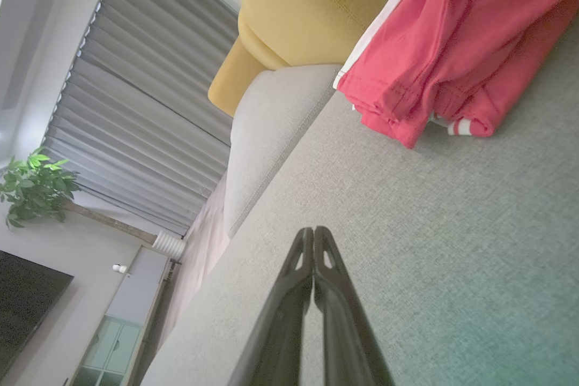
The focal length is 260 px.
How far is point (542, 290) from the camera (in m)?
0.109
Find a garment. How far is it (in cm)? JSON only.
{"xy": [450, 59], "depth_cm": 14.2}
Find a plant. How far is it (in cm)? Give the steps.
Position in the image: (34, 184)
Opposite edges: (25, 159), (48, 218)
Apparent size = √((48 - 25)² + (218 - 159)²) = 63 px
Real size ≈ 68.4 cm
Depth = focal length · real size / apparent size = 260 · 68.4 / 63 = 282.3 cm
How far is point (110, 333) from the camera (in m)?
2.070
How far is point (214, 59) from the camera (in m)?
3.292
